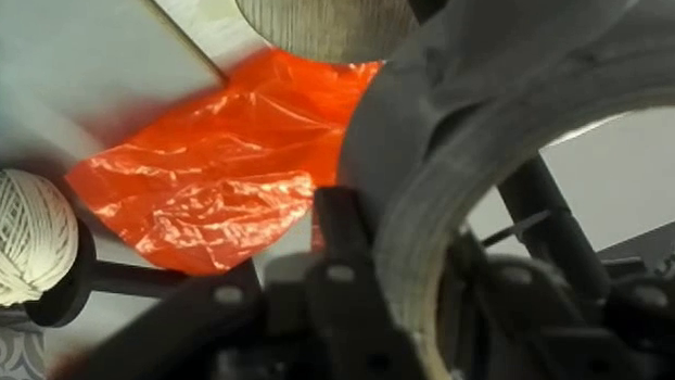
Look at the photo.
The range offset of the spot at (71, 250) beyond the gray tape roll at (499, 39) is 0.302 metres.
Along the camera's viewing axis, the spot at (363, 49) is 0.440 metres out.
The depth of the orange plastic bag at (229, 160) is 0.471 metres.
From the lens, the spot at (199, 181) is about 0.476 metres away.
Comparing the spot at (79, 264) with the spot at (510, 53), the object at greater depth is the spot at (79, 264).
